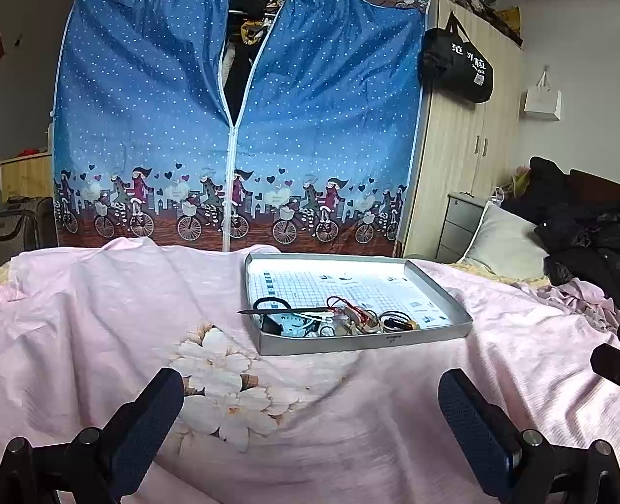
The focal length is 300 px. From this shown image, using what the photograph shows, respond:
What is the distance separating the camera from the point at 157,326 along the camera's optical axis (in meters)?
0.35

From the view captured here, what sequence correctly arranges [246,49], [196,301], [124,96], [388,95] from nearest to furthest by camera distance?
[196,301] → [124,96] → [246,49] → [388,95]

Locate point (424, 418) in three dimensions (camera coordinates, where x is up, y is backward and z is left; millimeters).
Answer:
(-177, -276, -126)

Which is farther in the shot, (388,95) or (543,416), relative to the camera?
(388,95)

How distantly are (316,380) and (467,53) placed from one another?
1.42m

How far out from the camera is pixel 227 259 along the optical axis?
0.61m

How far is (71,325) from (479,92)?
1583 mm

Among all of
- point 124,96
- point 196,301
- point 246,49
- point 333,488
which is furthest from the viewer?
point 246,49

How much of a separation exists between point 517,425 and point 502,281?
672 millimetres

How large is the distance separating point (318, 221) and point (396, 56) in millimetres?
808

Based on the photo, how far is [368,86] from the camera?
3.552 ft

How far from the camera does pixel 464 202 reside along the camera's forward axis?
1.32m

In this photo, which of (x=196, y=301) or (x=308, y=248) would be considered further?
(x=308, y=248)

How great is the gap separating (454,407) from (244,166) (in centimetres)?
107.8

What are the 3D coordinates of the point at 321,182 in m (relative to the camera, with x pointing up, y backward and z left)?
(0.270, -1.152, -0.045)

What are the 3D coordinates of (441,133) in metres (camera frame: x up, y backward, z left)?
(0.587, -1.291, -0.628)

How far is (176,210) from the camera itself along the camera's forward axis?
1054 millimetres

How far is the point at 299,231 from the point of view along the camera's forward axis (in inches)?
47.57

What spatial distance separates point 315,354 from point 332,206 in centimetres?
88.6

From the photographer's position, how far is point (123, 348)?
11.24 inches

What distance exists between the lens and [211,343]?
34.5cm

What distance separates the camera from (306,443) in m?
0.23

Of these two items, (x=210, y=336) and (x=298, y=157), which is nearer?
(x=210, y=336)
